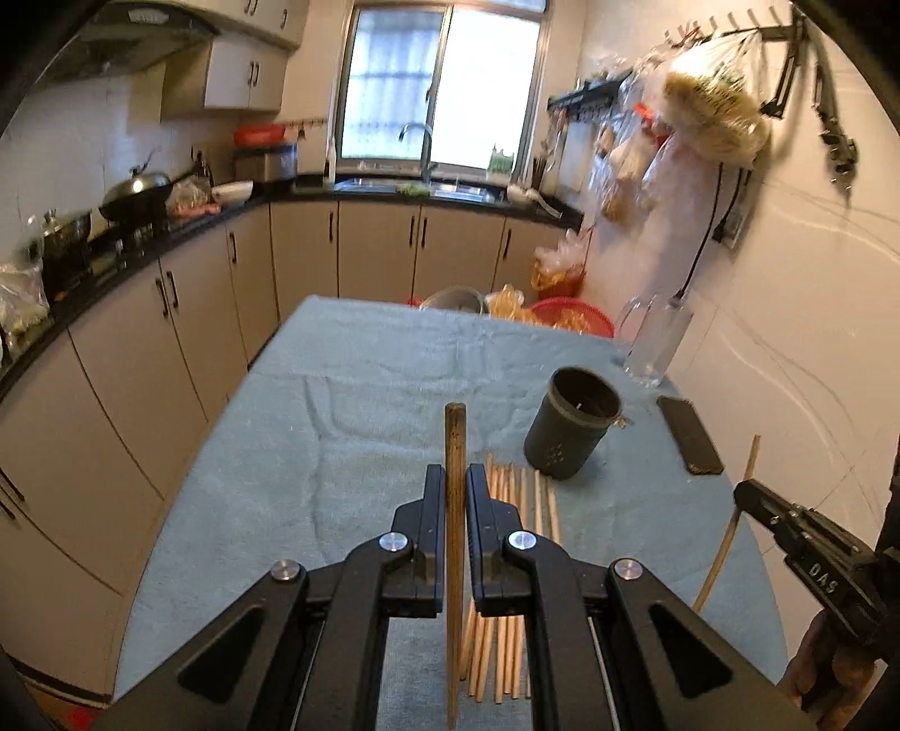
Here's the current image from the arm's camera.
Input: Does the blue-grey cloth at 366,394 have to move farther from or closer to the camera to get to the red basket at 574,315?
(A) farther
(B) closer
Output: (A) farther
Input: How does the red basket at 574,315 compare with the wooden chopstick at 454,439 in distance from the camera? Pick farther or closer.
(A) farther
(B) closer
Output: (A) farther
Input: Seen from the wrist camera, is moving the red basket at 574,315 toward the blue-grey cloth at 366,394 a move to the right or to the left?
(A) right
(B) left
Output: (B) left
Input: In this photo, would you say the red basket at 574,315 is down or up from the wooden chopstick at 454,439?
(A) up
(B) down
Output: (A) up
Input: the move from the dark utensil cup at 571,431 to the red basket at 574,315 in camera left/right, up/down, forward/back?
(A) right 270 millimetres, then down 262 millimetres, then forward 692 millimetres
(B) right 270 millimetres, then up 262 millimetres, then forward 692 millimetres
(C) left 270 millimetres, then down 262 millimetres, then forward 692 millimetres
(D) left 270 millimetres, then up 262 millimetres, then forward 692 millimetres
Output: (B) right 270 millimetres, then up 262 millimetres, then forward 692 millimetres
